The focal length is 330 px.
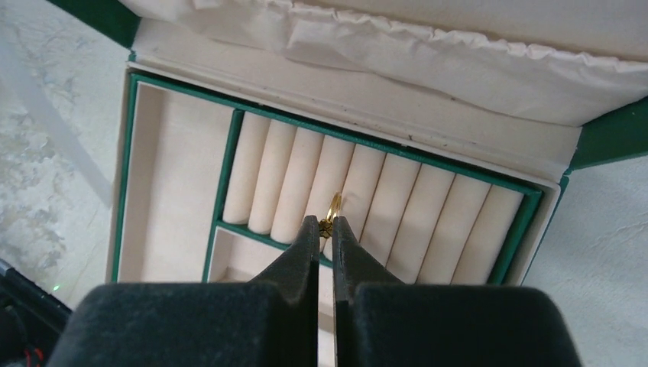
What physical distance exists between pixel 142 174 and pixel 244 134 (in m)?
0.08

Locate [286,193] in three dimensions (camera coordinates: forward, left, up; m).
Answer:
(0.175, 0.023, -0.003)

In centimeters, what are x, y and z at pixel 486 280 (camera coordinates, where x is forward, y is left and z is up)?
(15.6, -7.4, -4.3)

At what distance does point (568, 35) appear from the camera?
3.22 inches

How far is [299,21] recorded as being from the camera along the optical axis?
4.36 inches

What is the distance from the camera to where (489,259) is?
153 mm

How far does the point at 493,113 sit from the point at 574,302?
142 millimetres

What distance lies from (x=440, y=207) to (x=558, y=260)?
0.10 metres

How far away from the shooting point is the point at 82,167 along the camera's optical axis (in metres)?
0.28

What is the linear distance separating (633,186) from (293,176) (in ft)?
0.61

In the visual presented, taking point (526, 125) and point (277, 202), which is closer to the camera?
point (526, 125)

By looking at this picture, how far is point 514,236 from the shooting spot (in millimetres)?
148

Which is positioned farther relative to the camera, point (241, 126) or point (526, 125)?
point (241, 126)

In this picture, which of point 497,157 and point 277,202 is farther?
point 277,202

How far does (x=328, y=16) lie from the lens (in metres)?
0.10

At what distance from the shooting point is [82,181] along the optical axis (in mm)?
283

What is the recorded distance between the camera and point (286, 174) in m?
0.17
